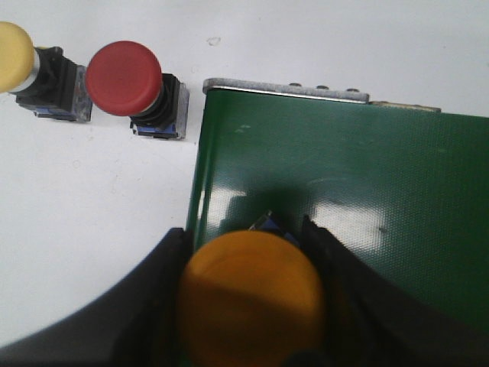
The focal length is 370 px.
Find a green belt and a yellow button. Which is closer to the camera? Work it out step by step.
Green belt: at (344, 167), depth ≈ 17.5 cm
Yellow button: at (249, 294), depth ≈ 9.5 cm
Depths: 9.5 < 17.5
Closer to the camera: yellow button
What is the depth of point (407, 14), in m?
0.25
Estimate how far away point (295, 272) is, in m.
0.10
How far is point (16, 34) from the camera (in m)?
0.19
